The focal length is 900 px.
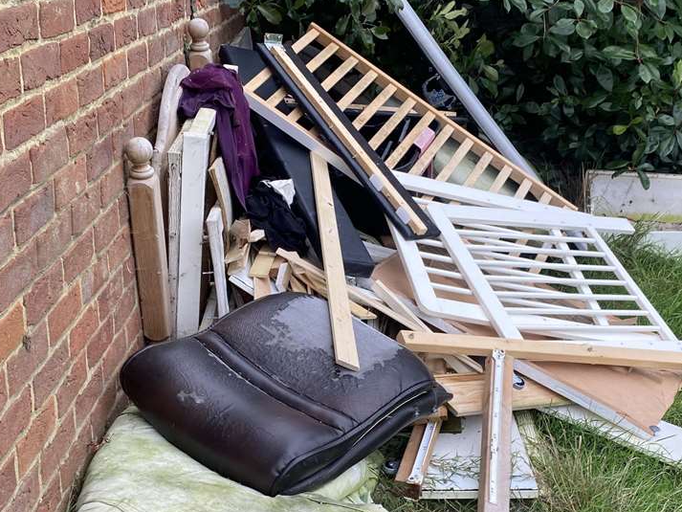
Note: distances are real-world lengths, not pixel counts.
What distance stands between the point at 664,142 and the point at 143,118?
3133mm

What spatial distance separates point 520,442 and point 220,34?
2.33 m

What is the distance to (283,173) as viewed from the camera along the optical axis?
3.86 meters

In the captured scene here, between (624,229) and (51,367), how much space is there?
291cm

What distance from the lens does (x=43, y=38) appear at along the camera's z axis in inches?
82.3

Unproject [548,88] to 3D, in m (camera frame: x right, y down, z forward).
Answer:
(1.16, -0.92, 5.19)

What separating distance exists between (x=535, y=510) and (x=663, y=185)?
287cm

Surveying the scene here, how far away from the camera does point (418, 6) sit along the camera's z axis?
17.1 feet

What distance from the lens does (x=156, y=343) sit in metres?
2.96

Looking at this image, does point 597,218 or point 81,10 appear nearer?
point 81,10

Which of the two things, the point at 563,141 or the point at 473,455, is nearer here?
the point at 473,455

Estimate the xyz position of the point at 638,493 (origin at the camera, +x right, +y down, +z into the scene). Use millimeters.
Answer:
(987, 788, 2959)

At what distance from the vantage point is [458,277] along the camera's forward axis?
3699 millimetres

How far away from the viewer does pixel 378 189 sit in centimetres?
391

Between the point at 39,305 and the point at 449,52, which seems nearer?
the point at 39,305

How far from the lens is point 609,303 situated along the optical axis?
4.09 m

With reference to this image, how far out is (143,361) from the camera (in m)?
2.61

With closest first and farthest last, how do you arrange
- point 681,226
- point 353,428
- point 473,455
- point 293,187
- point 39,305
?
1. point 39,305
2. point 353,428
3. point 473,455
4. point 293,187
5. point 681,226

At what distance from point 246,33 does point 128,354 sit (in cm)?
221

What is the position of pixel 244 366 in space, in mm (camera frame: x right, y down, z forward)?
(-291, 332, 2695)

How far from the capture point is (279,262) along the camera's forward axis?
11.6 ft

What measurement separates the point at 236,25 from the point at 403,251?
65.1 inches

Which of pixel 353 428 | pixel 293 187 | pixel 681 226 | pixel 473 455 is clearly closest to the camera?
pixel 353 428
